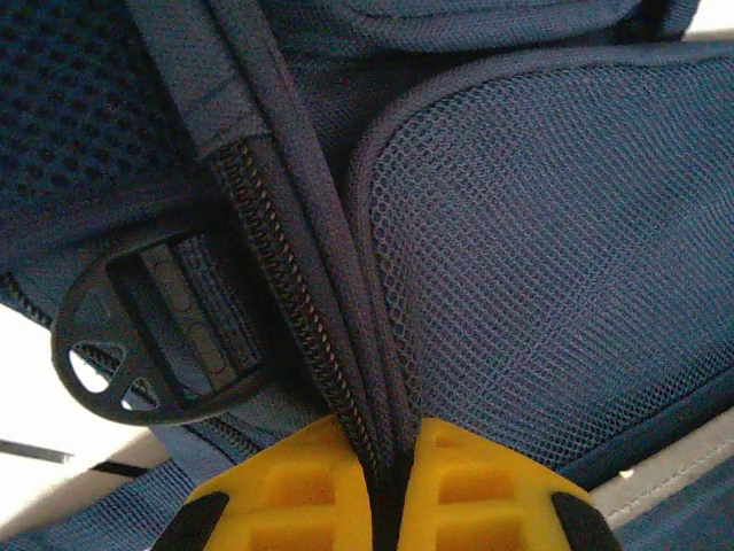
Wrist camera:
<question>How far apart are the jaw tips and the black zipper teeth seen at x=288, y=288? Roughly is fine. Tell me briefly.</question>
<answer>Close to 4 centimeters.</answer>
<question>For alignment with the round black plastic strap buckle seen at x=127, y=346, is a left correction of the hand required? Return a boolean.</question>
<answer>true</answer>
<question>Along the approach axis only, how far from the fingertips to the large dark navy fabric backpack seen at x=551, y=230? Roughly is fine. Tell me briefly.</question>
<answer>5 centimeters more.</answer>
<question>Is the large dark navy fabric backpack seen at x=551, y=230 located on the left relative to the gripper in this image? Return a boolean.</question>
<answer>false</answer>
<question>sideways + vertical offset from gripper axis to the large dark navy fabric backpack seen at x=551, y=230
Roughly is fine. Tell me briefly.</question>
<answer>Move 5 centimeters right and 3 centimeters up.</answer>
